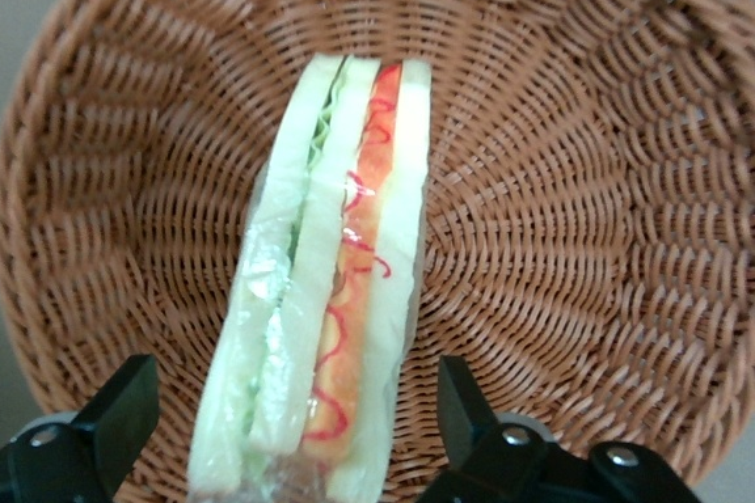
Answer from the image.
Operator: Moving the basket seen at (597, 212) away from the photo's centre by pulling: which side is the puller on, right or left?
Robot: Right
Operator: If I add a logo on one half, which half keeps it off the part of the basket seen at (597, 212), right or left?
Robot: Left
